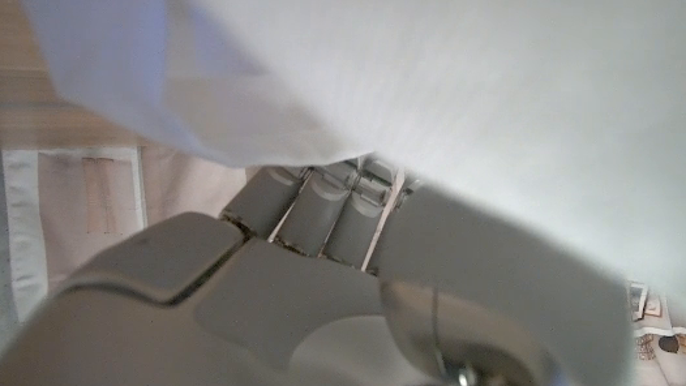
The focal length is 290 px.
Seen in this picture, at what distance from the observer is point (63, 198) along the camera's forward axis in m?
0.534

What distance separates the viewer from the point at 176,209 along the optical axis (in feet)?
1.878

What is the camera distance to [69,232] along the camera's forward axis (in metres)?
0.537

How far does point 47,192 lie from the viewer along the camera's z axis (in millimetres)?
529

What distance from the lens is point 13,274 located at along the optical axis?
1.631 ft

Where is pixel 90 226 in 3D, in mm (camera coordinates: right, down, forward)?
(-451, 55, 544)

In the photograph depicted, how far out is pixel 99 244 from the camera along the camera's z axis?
54.7 cm

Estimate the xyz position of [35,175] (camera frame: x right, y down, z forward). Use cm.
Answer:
(-52.3, -2.8, 52.3)

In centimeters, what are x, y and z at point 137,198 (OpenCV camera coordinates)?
(-38.0, 1.0, 55.8)

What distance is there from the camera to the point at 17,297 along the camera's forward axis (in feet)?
1.640

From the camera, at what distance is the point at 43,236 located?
0.523m

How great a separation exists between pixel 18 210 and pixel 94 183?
0.106 m

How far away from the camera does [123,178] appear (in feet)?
1.813
